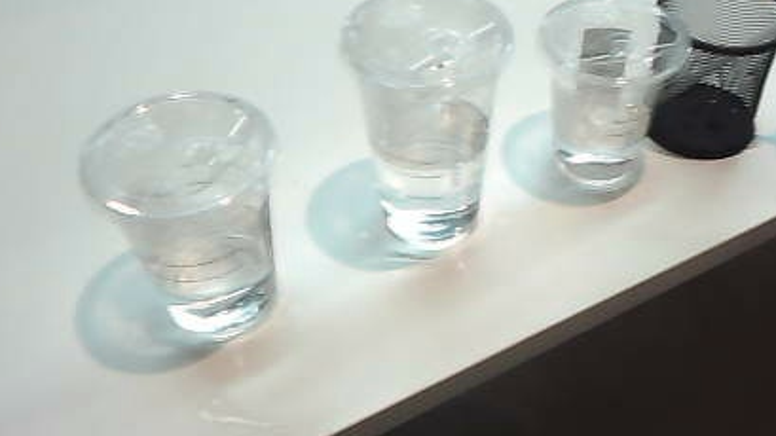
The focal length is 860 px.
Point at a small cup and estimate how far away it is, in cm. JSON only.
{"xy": [175, 167], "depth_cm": 43.6}
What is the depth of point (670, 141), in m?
0.631
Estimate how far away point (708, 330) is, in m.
1.397
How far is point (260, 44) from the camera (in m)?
0.715
